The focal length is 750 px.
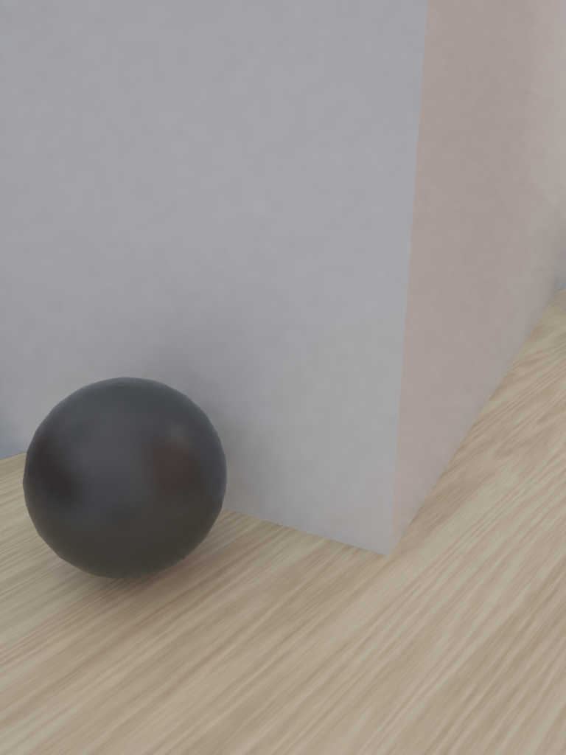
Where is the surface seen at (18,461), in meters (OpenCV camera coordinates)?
(-0.100, 0.032, 0.282)

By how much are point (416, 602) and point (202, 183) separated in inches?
5.20

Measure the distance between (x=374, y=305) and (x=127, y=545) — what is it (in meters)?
0.09

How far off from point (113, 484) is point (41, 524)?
0.03 meters

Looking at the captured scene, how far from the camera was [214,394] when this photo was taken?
0.776 feet

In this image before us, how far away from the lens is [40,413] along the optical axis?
277 millimetres

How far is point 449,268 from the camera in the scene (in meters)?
0.23

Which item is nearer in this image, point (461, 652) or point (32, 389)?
point (461, 652)

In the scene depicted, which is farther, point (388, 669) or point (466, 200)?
point (466, 200)

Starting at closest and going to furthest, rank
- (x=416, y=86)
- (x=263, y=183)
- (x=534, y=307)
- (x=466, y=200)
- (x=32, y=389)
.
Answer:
(x=416, y=86)
(x=263, y=183)
(x=466, y=200)
(x=32, y=389)
(x=534, y=307)

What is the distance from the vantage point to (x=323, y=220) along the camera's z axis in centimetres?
20.0

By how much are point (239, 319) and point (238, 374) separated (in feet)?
0.06

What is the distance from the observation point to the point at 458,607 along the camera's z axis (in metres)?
0.20

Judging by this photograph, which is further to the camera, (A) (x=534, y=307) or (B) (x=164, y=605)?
(A) (x=534, y=307)

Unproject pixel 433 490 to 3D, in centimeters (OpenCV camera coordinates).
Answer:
(5.3, 4.0, 26.3)

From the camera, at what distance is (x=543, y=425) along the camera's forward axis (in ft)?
1.03

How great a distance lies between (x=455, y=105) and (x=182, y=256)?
8.9 centimetres

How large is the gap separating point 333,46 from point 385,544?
0.14m

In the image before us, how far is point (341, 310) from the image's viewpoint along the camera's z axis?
0.677 ft

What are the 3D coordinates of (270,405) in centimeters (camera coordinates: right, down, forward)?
(-0.4, 0.8, 22.8)

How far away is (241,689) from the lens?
0.18 m

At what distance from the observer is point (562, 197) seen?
1.460ft

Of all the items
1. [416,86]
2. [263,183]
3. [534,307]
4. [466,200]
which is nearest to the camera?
[416,86]
